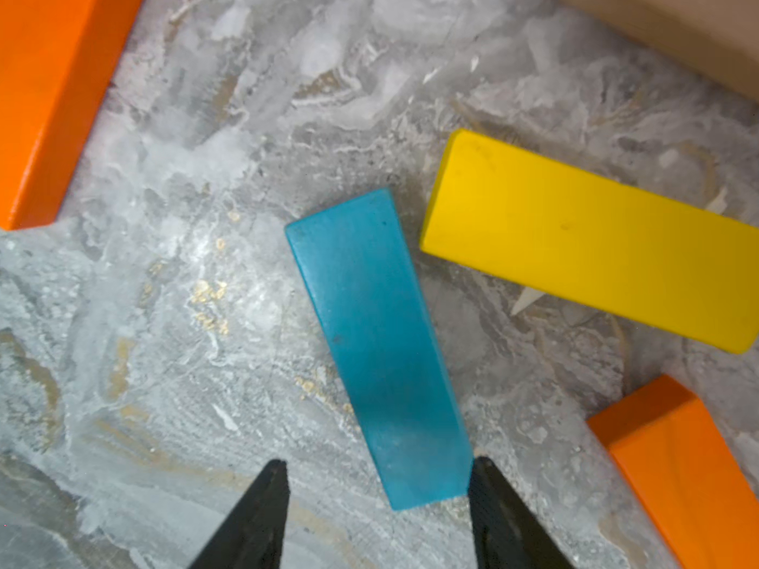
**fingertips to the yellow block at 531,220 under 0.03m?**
No.

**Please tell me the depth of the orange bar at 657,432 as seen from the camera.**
Somewhere near 0.105m.

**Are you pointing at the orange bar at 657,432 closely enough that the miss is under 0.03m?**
No.

